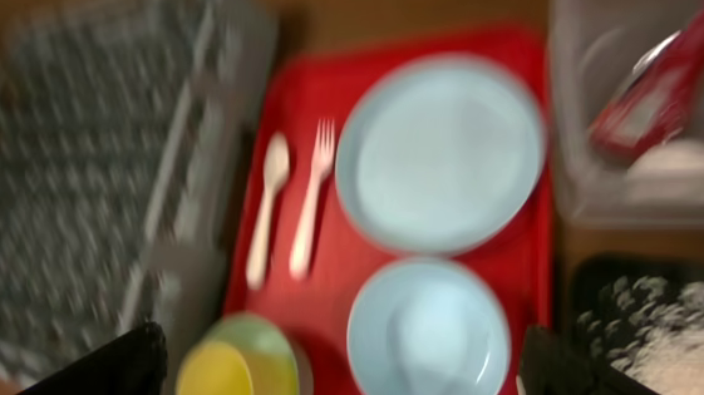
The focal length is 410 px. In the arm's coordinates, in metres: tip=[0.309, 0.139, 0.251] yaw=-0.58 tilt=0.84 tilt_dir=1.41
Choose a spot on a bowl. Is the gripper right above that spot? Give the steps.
Bowl: at (428, 336)
Going straight down, the gripper lands at: (480, 332)
Gap right in the image ≈ -0.042 m
Gap up in the image ≈ -0.004 m
Image right, in the arm's axes = (cos(yaw), sin(yaw)) = (cos(-0.58), sin(-0.58)) = (0.836, -0.548)
Image up, in the arm's axes = (-sin(yaw), cos(yaw)) = (0.548, 0.836)
Move = gap right × image right + gap up × image up = -0.042 × (0.836, -0.548) + (-0.004) × (0.548, 0.836) = (-0.037, 0.020) m
Target = tip + move = (0.309, 0.139) + (-0.037, 0.020) = (0.272, 0.159) m
Distance to move = √((-0.037)² + 0.020²) = 0.042 m
Lined up (within 0.02 m)? 0.042 ≥ 0.02, so no
